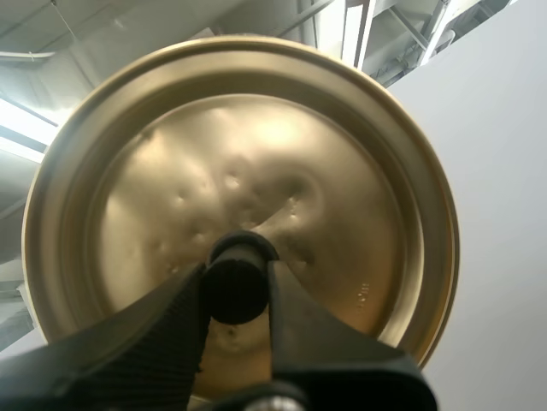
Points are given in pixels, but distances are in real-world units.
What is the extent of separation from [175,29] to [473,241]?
200.4 centimetres

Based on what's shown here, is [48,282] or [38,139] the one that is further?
[38,139]

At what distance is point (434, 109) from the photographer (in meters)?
0.431

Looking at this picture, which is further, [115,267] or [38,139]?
[38,139]

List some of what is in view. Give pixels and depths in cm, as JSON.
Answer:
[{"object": "gold lid", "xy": [239, 205], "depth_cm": 15.1}]

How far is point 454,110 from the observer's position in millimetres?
424

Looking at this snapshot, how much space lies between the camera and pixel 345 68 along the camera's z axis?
5.48 inches

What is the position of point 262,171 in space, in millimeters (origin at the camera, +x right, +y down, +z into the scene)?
(-8, -15, 150)

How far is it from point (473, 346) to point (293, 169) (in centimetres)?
34.7

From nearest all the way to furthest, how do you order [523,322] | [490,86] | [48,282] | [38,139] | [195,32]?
[48,282] < [523,322] < [490,86] < [38,139] < [195,32]

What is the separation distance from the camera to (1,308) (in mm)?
2182

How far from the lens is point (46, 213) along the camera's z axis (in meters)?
0.141

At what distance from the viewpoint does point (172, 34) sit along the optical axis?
6.236 ft

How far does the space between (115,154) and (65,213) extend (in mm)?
33

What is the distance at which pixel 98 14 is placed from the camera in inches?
64.95

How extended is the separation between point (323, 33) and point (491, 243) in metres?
2.346

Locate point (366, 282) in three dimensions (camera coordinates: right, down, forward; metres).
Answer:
(0.040, 0.036, 0.154)

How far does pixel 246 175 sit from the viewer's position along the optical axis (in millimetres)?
150
